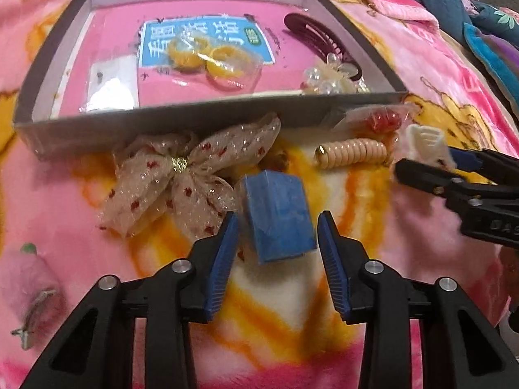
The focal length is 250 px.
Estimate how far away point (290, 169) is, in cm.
16.5
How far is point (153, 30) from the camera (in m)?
0.20
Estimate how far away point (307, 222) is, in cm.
11.3
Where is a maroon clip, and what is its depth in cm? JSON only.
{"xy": [312, 33], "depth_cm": 24.5}
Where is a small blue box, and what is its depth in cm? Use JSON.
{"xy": [276, 201], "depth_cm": 10.8}
